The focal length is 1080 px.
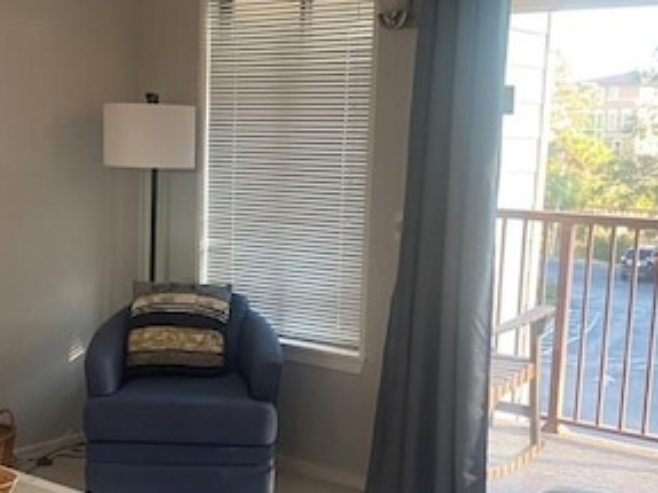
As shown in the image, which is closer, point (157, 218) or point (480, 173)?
point (480, 173)

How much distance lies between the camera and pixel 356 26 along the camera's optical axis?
15.0ft

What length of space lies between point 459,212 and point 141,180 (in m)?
1.77

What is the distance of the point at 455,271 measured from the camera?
412 cm

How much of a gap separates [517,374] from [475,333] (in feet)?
2.74

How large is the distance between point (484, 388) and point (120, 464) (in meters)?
1.44

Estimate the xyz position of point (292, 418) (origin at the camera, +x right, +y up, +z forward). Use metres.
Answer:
(-0.16, -0.77, 4.82)

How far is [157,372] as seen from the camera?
4.49m

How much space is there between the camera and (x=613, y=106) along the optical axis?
4233 mm

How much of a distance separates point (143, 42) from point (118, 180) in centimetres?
67

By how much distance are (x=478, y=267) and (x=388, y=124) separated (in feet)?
2.47

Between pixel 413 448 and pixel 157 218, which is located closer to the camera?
pixel 413 448

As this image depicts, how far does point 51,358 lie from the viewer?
16.1ft

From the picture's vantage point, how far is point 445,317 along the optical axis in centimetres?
416

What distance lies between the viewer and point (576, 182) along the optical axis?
4651 millimetres

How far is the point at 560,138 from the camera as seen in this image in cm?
453

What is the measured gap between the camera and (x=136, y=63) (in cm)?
521

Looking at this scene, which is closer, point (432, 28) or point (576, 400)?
point (432, 28)

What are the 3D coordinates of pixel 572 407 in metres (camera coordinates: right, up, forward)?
(1.13, -0.75, 5.13)

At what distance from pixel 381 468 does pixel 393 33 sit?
175cm

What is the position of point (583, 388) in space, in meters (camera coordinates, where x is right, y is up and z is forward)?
(1.17, -0.66, 5.09)
